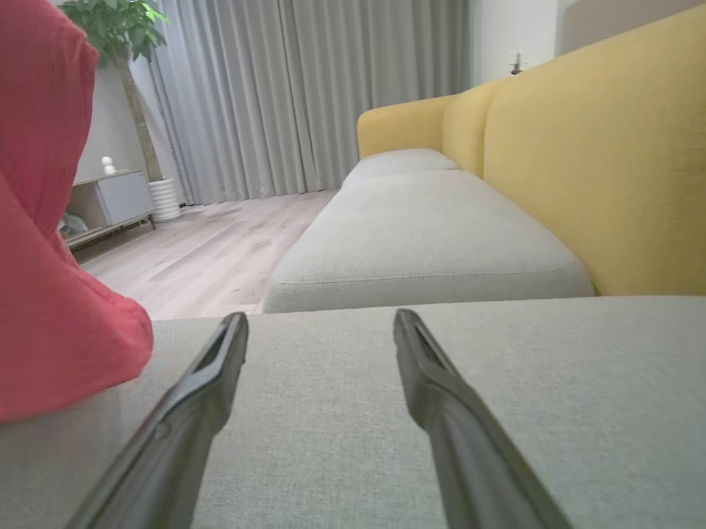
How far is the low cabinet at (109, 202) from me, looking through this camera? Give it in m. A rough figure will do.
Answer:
2.39 m
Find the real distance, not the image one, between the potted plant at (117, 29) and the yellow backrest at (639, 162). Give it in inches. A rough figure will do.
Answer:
137 in
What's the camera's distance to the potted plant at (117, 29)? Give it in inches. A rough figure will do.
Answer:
105 in
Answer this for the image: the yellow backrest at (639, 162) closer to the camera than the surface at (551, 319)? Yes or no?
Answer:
no
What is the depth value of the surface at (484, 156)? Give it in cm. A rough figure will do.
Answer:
150 cm
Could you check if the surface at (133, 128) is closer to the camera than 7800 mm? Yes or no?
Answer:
yes
